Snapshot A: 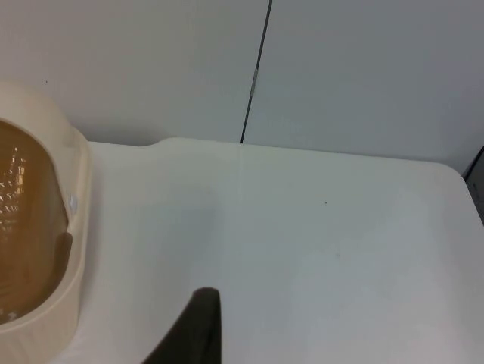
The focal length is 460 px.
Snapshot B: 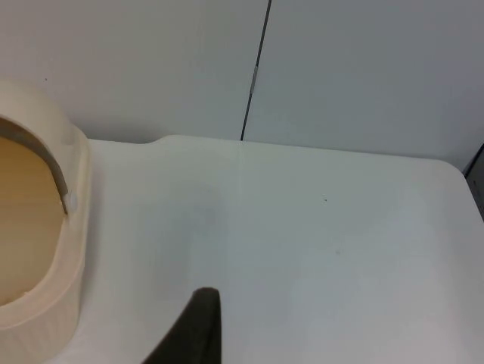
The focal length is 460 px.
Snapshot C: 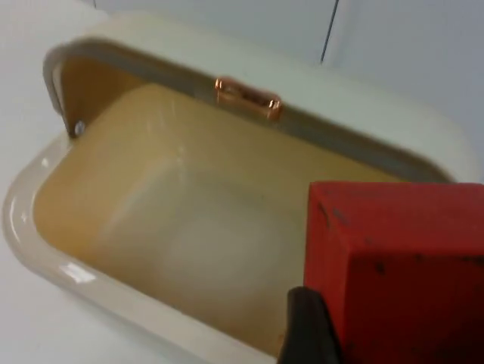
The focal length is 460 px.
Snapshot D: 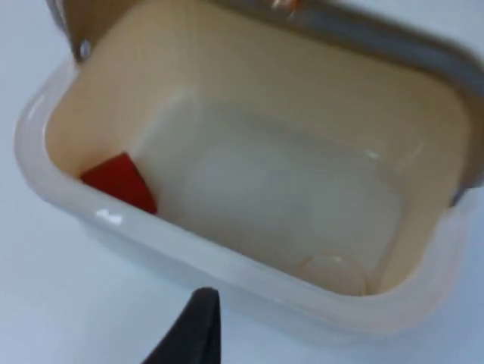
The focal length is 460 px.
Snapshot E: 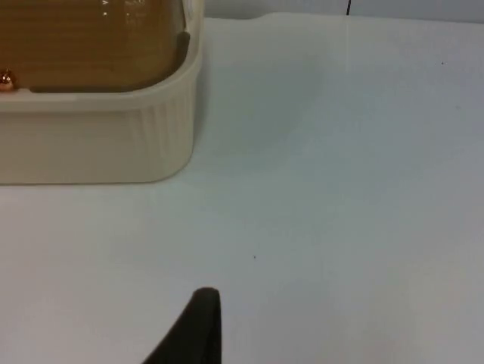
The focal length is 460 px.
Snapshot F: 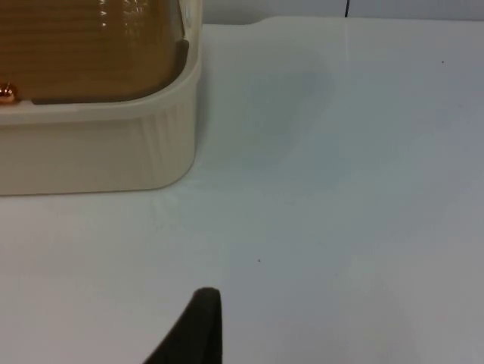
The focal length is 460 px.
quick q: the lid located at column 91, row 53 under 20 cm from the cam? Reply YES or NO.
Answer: NO
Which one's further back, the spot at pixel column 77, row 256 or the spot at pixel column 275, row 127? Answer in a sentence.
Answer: The more distant is the spot at pixel column 275, row 127.
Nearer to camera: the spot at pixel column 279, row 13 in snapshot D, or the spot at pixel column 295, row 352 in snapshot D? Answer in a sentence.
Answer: Pretty sure it's the spot at pixel column 279, row 13 in snapshot D.
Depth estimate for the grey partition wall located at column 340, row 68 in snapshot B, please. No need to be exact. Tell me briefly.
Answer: It's roughly 64 cm from the lens.
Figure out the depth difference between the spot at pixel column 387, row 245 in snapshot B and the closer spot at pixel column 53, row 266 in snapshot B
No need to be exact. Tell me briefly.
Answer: Looks like 25 cm.
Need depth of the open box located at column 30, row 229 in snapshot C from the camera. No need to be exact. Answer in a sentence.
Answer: The camera is 35 cm from the open box located at column 30, row 229 in snapshot C.
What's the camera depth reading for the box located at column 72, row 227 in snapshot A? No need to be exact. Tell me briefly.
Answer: Around 44 cm.
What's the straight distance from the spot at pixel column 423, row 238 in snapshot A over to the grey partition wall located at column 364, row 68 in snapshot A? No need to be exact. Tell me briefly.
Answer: roughly 26 cm
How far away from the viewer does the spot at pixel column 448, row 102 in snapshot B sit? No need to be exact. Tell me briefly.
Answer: About 69 cm from the camera.
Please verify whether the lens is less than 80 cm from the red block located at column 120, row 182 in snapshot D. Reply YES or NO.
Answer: YES
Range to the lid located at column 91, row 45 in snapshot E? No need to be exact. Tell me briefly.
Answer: Roughly 38 cm from the viewpoint.
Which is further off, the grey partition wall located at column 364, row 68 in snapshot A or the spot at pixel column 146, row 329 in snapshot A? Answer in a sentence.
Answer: It would be the grey partition wall located at column 364, row 68 in snapshot A.
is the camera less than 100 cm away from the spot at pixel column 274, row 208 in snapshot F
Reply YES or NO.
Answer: YES
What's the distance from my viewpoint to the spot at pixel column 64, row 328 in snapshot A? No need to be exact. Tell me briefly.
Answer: 46 cm, roughly.
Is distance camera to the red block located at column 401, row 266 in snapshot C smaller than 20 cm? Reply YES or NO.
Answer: YES
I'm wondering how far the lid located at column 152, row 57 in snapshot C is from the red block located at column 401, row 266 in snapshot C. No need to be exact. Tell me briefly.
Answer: It's about 26 cm.
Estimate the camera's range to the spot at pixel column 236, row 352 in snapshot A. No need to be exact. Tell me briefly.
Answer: Depth: 52 cm.
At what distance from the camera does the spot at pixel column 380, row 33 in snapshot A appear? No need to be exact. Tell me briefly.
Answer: Roughly 59 cm from the viewpoint.
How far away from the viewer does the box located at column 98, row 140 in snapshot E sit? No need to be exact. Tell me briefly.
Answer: That's 43 cm.
